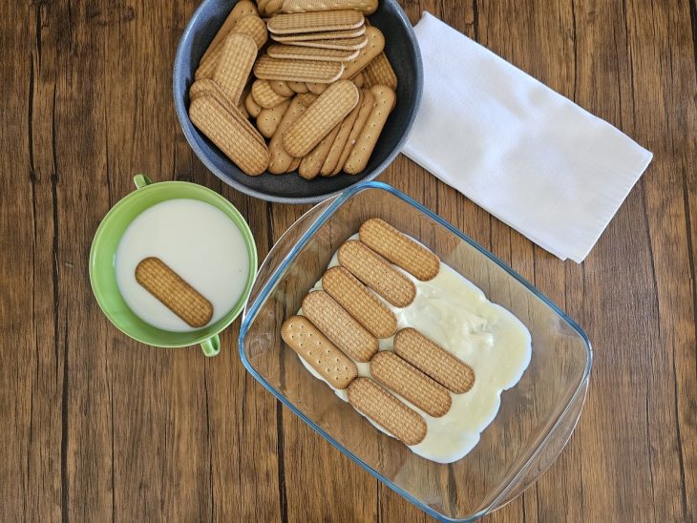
<question>Tell me how long the white cloth napkin @ <517, 144> is, end to end. [millimetres] Tell me briefly.</question>
<answer>230 millimeters or so.</answer>
<question>Tell me how long the glass baking dish @ <382, 453> is, end to end. [millimetres] Tell me briefly.</question>
<answer>288 millimeters or so.</answer>
<question>Tell me how long the tan colored cookie @ <315, 22> is, end to end. [millimetres] Tell me briefly.</question>
<answer>78 millimeters or so.</answer>
<question>Tell me how long the biscuit with perforated holes @ <319, 351> is, end to end. [millimetres] Tell me briefly.</question>
<answer>73 millimeters or so.</answer>
